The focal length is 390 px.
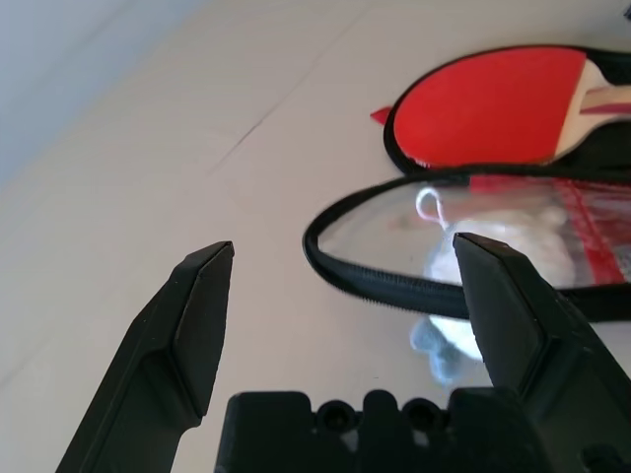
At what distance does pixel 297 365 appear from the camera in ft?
0.870

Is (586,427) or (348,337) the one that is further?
(348,337)

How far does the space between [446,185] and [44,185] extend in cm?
61.9

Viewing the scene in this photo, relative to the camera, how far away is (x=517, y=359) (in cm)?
8.2

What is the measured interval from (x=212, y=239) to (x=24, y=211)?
40.3cm

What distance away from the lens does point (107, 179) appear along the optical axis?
54.2 cm

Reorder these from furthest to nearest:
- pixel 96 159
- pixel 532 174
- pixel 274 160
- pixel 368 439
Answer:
1. pixel 96 159
2. pixel 274 160
3. pixel 532 174
4. pixel 368 439

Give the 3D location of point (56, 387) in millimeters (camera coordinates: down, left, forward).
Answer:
(131, 227, 339)

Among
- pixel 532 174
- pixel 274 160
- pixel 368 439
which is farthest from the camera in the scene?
pixel 274 160

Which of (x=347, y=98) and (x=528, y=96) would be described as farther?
(x=347, y=98)

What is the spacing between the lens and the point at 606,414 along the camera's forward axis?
64 millimetres

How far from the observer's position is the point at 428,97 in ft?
1.173

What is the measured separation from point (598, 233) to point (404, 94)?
22.5cm

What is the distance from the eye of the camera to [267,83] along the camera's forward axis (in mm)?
530

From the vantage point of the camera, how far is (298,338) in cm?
27.7

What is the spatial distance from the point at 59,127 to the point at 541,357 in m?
0.869

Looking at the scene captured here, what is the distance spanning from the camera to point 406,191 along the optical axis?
1.044 feet

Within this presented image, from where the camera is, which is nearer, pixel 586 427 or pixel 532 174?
pixel 586 427

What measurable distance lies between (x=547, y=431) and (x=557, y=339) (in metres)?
0.020

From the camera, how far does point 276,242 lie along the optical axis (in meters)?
0.343

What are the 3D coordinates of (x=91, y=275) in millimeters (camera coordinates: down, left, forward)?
(40, 244, 421)

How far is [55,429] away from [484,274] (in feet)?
1.179

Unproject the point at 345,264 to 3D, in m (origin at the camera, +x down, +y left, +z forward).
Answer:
(0.012, -0.014, 0.183)
